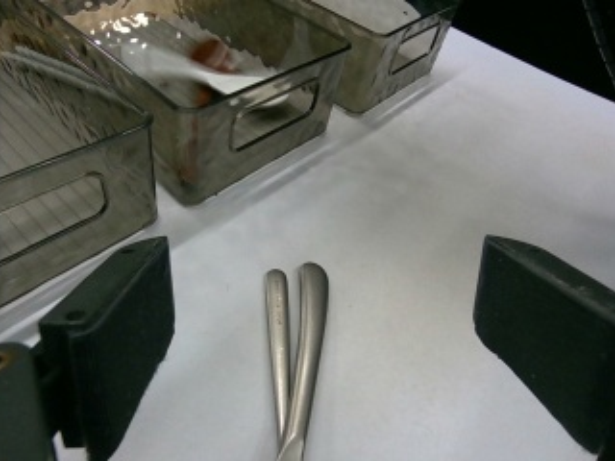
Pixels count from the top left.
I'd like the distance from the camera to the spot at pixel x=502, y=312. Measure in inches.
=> 3.5 inches
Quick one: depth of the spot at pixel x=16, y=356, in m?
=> 0.061 metres
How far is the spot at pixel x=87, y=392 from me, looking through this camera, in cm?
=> 6.3 centimetres
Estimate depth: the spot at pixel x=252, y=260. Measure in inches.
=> 10.2 inches
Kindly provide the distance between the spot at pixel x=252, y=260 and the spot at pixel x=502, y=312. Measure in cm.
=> 18.5 centimetres
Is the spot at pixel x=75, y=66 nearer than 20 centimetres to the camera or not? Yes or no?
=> no
